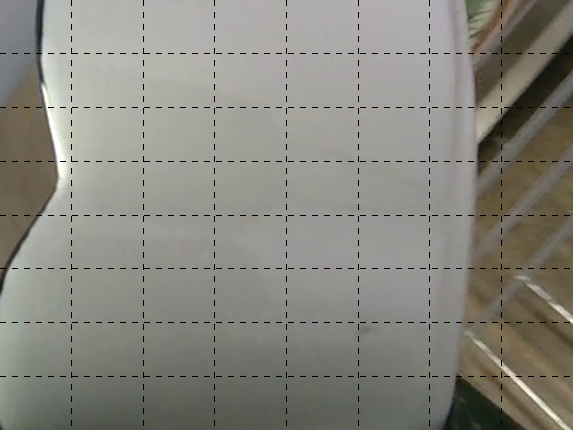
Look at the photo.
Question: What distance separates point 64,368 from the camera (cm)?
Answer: 6.4 cm

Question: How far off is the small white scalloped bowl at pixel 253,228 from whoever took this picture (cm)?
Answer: 6.9 cm

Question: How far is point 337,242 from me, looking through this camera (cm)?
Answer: 7.0 cm

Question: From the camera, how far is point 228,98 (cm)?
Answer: 6.7 cm

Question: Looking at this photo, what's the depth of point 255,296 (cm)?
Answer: 6.8 cm

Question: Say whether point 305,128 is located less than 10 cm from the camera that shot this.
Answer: yep

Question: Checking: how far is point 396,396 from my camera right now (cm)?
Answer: 7.3 cm

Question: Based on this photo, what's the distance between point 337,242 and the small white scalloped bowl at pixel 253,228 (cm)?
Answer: 0.9 cm

